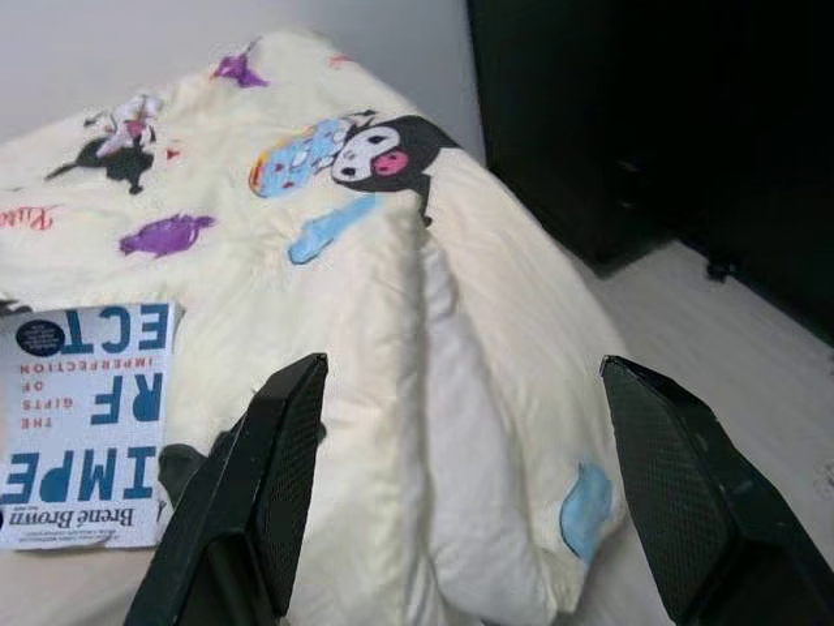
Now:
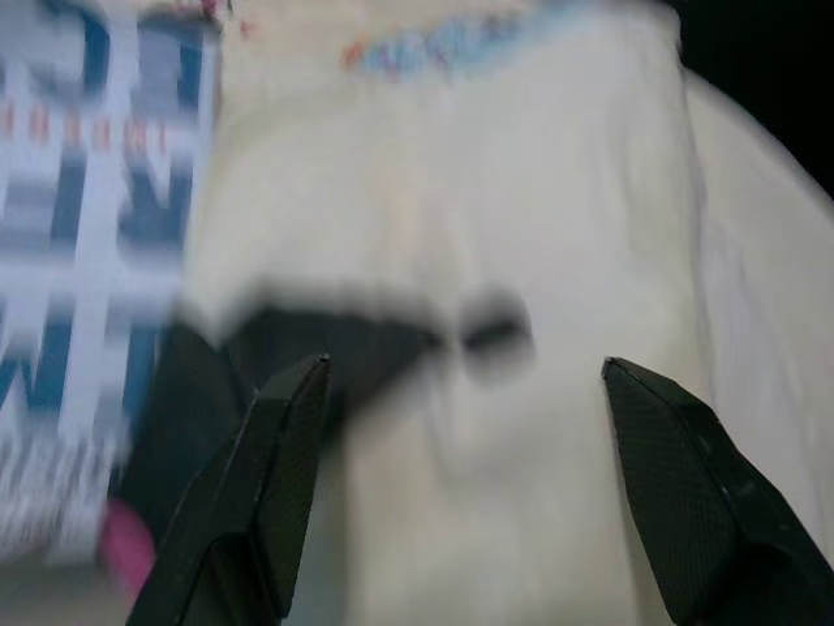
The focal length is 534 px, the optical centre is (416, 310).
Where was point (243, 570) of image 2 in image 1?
on the gripper
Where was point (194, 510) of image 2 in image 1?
on the gripper
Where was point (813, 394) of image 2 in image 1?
[524, 401]
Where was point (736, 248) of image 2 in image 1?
[483, 330]
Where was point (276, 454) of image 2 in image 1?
on the gripper
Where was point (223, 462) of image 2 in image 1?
on the gripper
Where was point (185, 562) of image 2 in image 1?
on the gripper
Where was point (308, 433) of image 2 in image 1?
on the gripper
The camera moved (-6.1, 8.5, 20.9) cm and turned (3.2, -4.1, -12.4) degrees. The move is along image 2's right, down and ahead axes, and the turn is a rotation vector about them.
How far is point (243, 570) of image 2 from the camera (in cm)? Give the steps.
Same point in image 1: it moves with the camera, so can't triangulate
Depth ≈ 6.9 cm
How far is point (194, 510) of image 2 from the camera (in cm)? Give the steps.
Same point in image 1: it moves with the camera, so can't triangulate
Depth ≈ 6.9 cm
